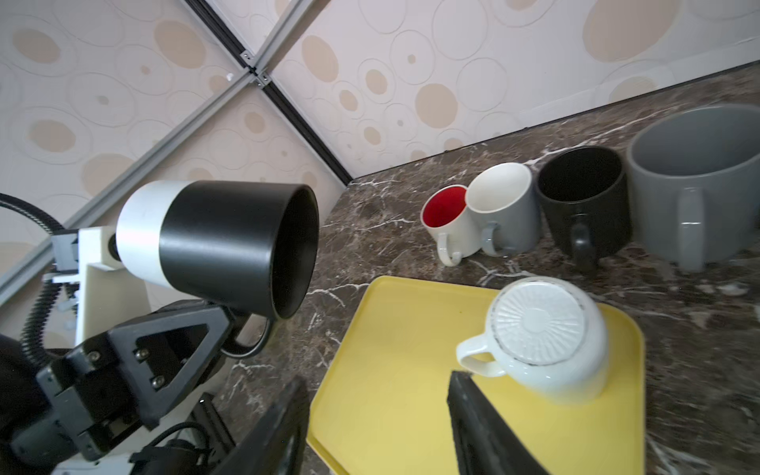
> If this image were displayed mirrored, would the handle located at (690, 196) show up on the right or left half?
left
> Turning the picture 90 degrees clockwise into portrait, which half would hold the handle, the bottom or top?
bottom
